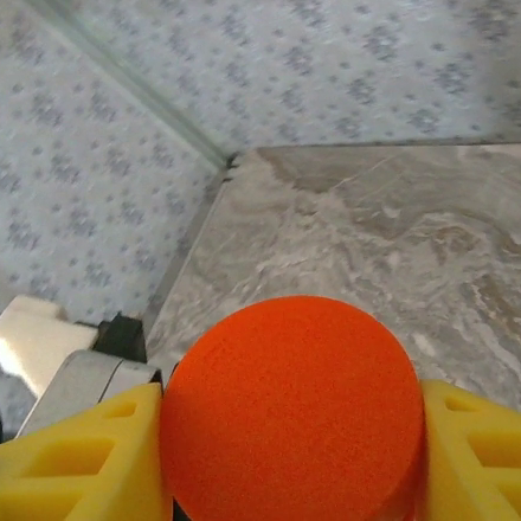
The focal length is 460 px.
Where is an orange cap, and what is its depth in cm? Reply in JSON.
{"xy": [291, 419], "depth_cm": 8.2}
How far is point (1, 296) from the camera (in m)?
0.650
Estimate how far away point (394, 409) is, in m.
0.081
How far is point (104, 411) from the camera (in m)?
0.081
